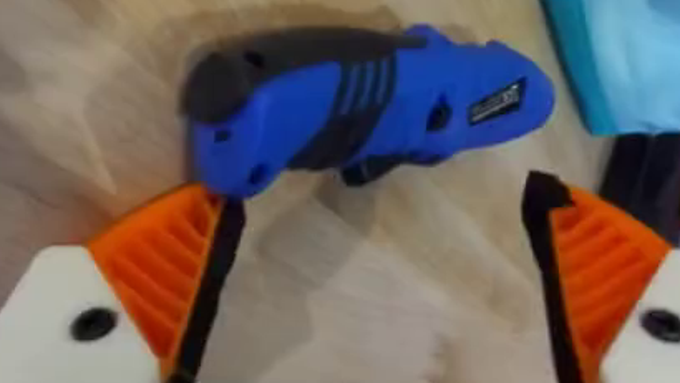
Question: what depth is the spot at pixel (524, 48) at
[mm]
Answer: It's 356 millimeters away.

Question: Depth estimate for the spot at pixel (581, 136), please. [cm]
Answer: 45.4 centimeters.

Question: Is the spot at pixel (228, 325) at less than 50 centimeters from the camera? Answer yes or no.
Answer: Yes.

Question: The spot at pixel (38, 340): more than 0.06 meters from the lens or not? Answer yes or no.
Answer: Yes.

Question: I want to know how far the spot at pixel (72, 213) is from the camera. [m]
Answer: 0.170 meters, roughly.

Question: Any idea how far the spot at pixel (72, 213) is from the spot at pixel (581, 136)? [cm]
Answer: It comes to 38.7 centimeters.

